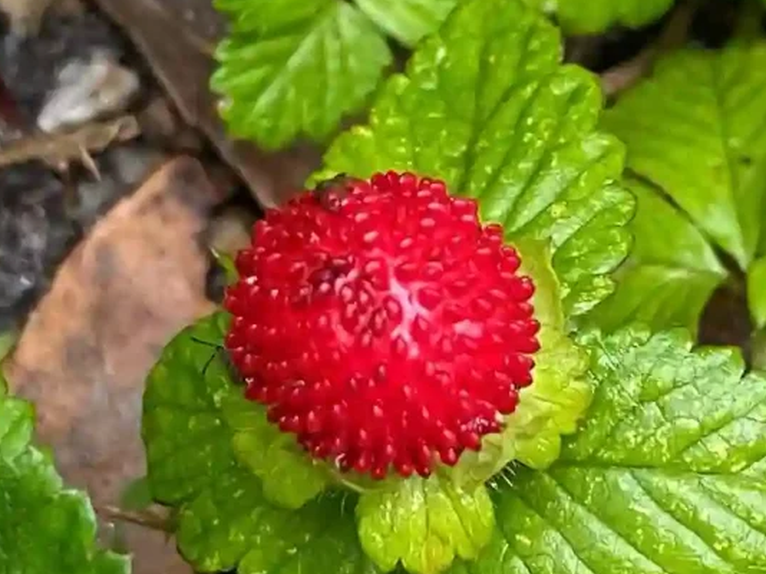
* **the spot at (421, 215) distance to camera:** 10.1 cm
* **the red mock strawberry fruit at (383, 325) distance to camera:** 9.9 cm
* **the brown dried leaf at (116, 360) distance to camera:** 13.3 cm
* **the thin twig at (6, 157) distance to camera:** 13.6 cm
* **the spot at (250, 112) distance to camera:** 12.9 cm
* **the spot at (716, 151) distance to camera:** 12.9 cm
